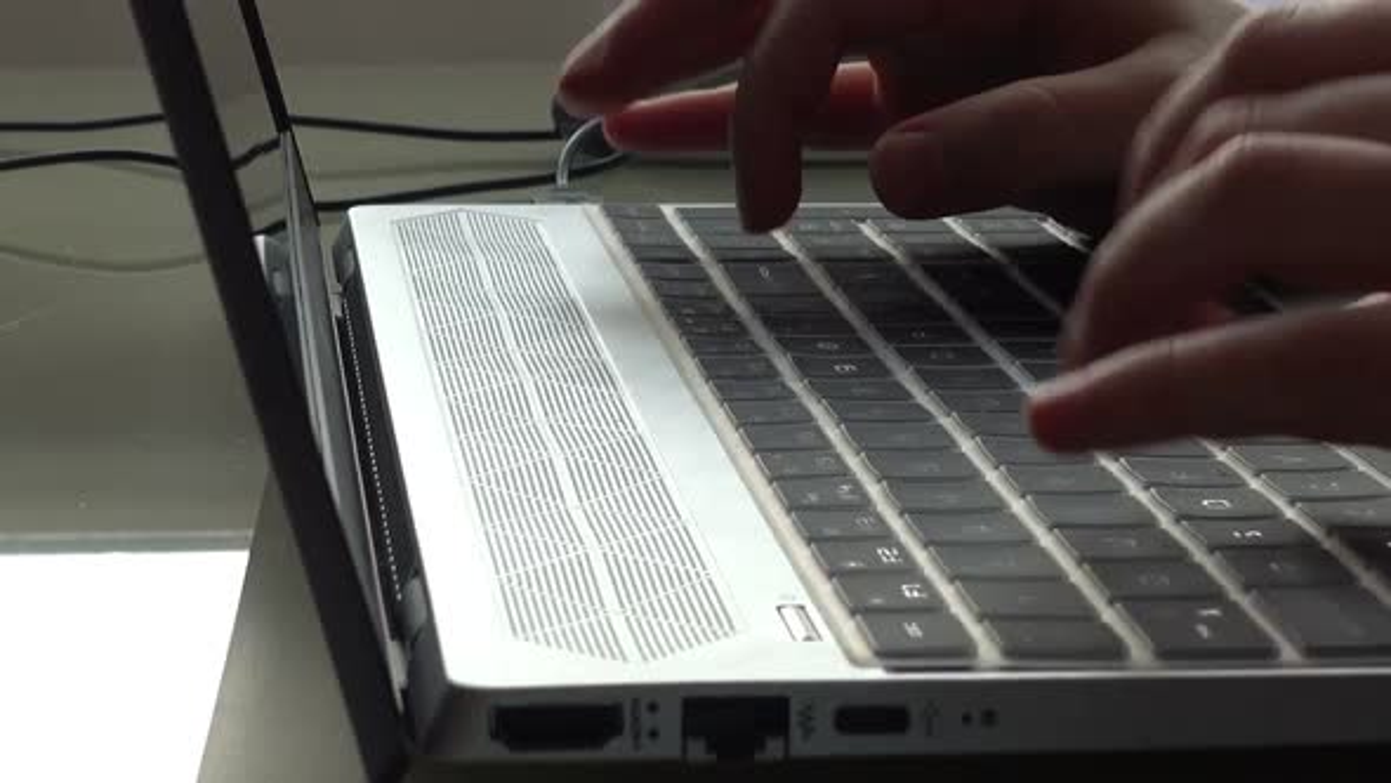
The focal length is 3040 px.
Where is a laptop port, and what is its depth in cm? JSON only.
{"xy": [557, 727], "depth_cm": 35.9}
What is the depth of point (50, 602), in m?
0.472
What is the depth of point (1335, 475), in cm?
43.9
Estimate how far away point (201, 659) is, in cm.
44.8
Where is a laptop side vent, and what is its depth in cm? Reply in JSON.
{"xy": [552, 451], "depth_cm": 43.5}
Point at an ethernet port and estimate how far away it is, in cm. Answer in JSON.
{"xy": [734, 729], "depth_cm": 36.1}
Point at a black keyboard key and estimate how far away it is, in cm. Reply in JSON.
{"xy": [1201, 630], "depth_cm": 37.7}
